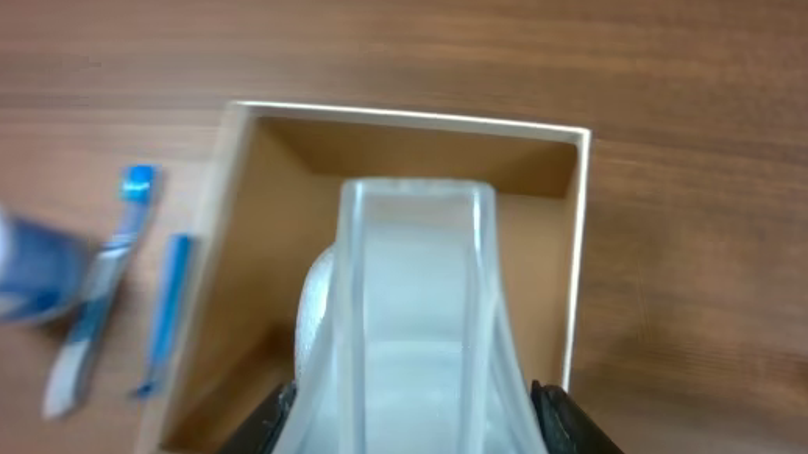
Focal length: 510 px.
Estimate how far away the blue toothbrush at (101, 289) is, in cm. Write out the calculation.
True size ≈ 18.8 cm
Edge pixels: (56, 417), (145, 166)
Size in the image = √((145 - 56)² + (417 - 166)²) = 266 px
Depth = focal length × true size / size in the image = 510 × 18.8 / 266 = 36.0 cm
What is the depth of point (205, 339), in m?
0.26
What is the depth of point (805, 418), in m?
0.28
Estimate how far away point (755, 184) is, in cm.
32.0
